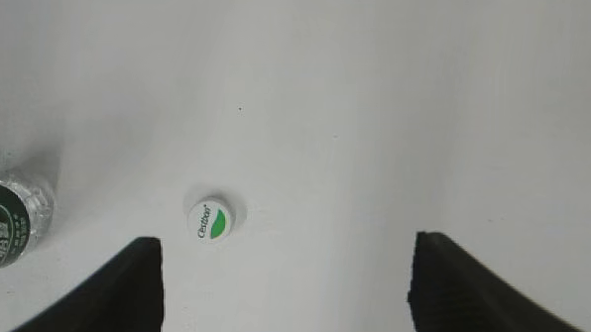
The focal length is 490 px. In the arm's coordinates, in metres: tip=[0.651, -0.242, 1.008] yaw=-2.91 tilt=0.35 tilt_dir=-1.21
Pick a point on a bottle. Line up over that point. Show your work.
Bottle: at (16, 200)
Where the gripper would land: (298, 181)
Error right in the picture ≈ -0.185 m
Error up in the picture ≈ -0.010 m
Picture right, in the arm's axes = (cos(yaw), sin(yaw)) = (cos(-2.91), sin(-2.91)) = (-0.973, -0.230)
Picture up, in the arm's axes = (-sin(yaw), cos(yaw)) = (0.230, -0.973)
Move = error right × picture right + error up × picture up = -0.185 × (-0.973, -0.230) + (-0.010) × (0.230, -0.973) = (0.178, 0.052) m
Target = tip + move = (0.651, -0.242) + (0.178, 0.052) = (0.829, -0.190) m
Distance to move = √(0.178² + 0.052²) = 0.185 m
Lined up already (within 0.02 m)? 0.185 ≥ 0.02, so no
